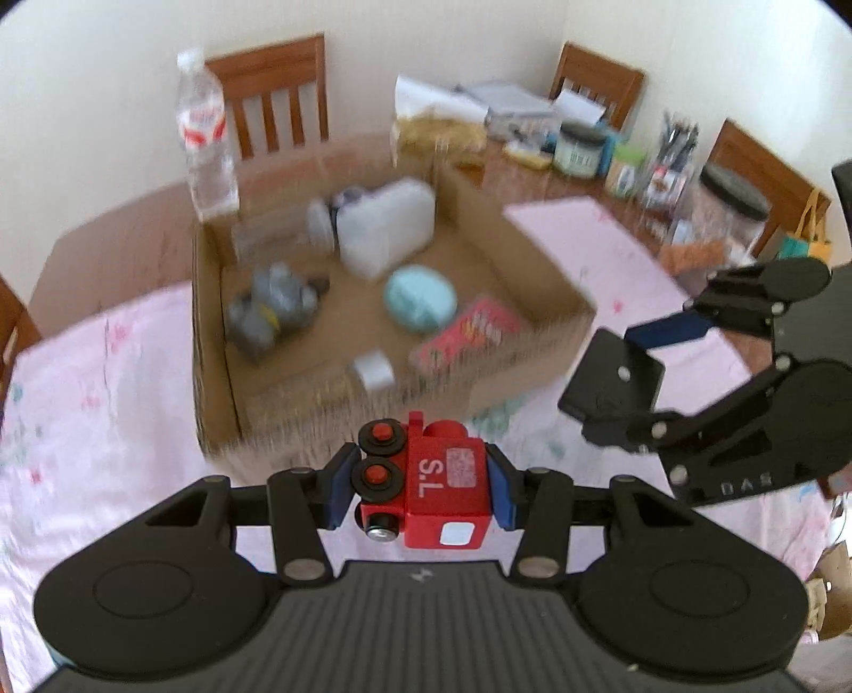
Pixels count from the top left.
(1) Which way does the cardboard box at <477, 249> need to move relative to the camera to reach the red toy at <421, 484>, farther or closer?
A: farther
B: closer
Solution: B
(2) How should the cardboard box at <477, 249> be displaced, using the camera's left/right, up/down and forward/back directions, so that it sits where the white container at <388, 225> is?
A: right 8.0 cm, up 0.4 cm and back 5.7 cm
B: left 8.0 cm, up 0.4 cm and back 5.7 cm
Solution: B
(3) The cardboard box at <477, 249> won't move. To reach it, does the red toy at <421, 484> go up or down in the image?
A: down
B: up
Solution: B
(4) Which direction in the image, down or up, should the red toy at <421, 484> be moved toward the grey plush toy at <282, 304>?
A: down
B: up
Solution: B
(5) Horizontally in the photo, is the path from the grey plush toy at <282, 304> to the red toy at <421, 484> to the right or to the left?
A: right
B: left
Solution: A
